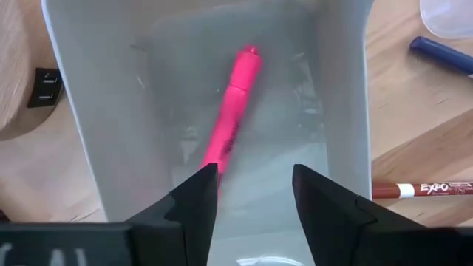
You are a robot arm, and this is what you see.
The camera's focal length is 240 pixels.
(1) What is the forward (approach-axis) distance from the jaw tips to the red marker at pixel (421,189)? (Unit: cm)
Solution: 6.2cm
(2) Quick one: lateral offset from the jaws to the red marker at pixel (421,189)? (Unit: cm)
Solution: right 13.2cm
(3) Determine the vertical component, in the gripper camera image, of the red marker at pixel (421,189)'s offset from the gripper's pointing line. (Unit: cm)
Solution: down 4.7cm
